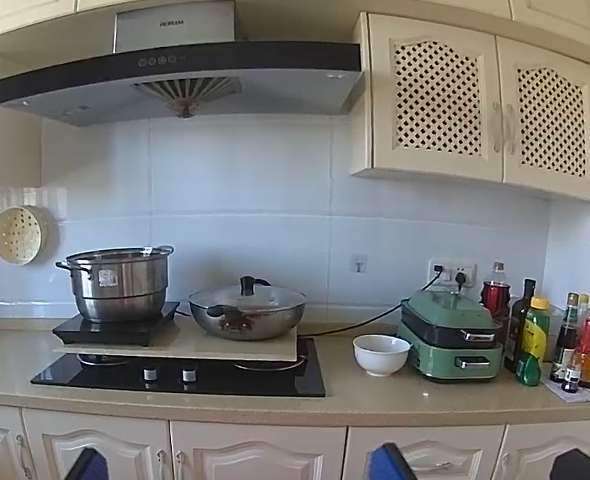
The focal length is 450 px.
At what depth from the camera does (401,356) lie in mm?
1065

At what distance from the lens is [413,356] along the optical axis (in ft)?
3.679

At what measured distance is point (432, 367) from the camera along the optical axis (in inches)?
41.25

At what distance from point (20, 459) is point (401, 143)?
1.286 meters

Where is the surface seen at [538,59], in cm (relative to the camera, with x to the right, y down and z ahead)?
(70.9, -56.0, 108.4)

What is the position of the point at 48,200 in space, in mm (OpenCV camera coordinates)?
(-856, -176, 1406)

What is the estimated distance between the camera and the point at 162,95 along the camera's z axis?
3.638ft

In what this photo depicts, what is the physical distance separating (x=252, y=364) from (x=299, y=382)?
5.52 inches

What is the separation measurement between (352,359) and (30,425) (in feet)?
2.917

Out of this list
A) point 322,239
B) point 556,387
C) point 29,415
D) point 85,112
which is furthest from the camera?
point 322,239

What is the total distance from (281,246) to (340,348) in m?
0.372

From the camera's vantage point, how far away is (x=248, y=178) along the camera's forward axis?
1.410 metres

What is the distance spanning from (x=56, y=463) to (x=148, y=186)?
900mm

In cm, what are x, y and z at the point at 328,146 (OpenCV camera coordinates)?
(11.1, -30.0, 140.7)

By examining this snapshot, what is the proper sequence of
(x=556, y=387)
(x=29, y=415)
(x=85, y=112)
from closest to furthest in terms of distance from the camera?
(x=29, y=415), (x=556, y=387), (x=85, y=112)

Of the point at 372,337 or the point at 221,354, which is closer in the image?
the point at 221,354

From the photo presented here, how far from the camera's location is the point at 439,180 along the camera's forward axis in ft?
4.335

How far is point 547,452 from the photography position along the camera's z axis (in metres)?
0.916

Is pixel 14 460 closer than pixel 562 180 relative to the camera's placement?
Yes

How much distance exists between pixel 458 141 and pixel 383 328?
0.646m

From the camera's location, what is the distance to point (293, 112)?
137.6 centimetres

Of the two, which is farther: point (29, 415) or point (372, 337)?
point (372, 337)

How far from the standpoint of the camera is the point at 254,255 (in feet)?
4.692
